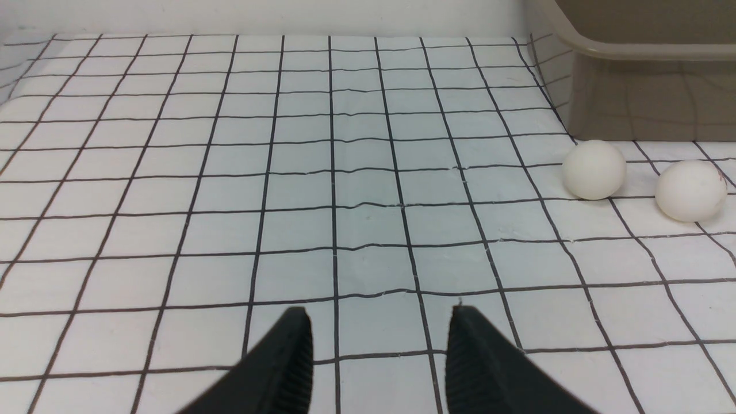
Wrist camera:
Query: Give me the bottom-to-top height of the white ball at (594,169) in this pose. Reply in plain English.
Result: It stands 3.5 cm high.
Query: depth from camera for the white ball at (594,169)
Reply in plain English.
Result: Around 34.7 cm.
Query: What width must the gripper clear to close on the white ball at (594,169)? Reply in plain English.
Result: About 4.1 cm.
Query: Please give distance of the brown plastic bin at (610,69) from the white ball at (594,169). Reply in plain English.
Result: The distance is about 7.1 cm.
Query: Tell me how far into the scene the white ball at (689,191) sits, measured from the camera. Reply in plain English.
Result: It's about 33.1 cm away.
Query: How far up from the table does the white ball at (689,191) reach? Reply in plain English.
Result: It stands 3.8 cm high.
